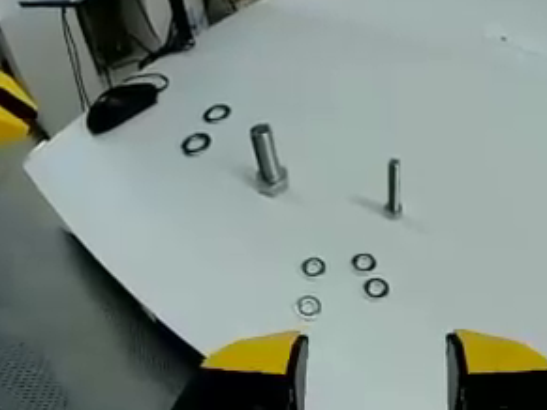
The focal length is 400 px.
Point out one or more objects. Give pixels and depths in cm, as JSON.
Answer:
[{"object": "thicker bolt-like post", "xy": [269, 158], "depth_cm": 35.2}, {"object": "thin threaded stud", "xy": [393, 185], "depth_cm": 30.4}]

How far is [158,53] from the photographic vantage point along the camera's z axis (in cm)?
64.3

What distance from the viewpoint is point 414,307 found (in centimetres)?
27.2

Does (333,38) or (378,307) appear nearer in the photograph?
(378,307)

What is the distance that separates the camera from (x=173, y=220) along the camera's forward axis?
1.235 ft

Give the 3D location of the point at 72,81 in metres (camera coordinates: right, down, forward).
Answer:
(-1.099, -0.599, 1.848)

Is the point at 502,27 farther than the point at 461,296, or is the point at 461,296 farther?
the point at 502,27

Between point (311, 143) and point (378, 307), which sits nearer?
point (378, 307)

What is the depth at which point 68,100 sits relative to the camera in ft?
6.163

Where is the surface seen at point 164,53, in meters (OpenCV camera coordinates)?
(-0.203, -0.258, 0.652)

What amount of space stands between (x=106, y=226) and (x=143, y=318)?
0.119 meters

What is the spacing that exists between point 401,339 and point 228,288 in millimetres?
139

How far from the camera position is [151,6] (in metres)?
2.012

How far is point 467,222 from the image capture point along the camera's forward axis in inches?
12.14

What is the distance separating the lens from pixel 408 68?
48.0 centimetres

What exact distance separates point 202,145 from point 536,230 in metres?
0.353

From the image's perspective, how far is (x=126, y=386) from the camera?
27.6 cm

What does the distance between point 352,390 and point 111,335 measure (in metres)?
0.203
